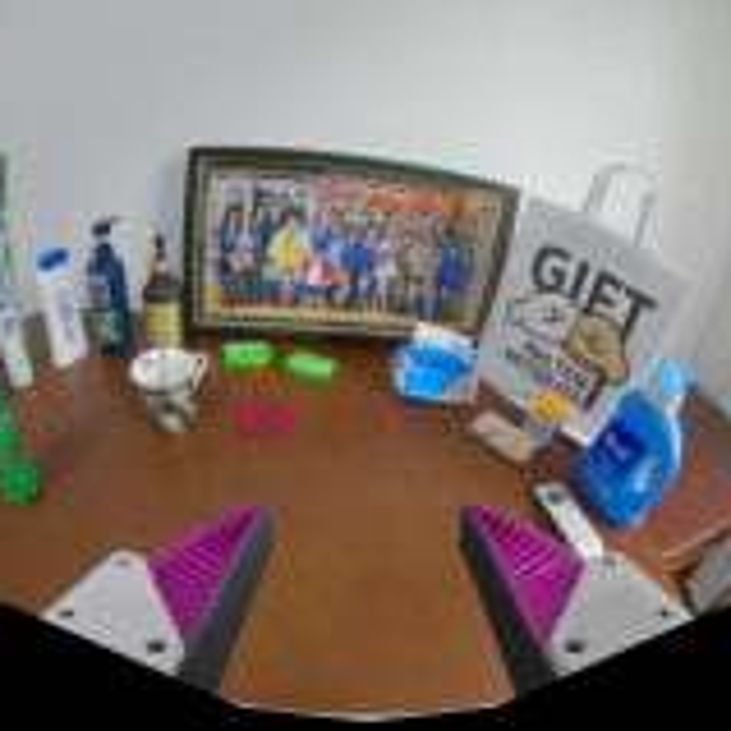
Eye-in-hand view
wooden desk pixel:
(337,489)
